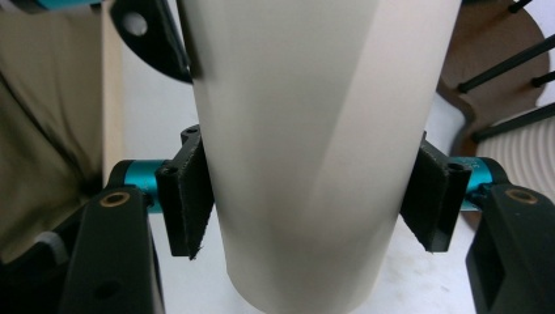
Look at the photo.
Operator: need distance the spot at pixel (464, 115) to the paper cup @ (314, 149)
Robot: About 8.1 inches.
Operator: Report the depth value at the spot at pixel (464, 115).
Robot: It's about 8.4 inches away.
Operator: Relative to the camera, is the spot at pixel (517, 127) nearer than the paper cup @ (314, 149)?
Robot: Nope
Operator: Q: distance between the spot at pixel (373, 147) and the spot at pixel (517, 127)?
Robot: About 6.3 inches.
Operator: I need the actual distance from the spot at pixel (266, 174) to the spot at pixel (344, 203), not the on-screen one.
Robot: It's about 0.8 inches.
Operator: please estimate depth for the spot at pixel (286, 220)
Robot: It's 2.9 inches away.
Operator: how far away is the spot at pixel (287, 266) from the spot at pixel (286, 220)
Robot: Approximately 0.7 inches.
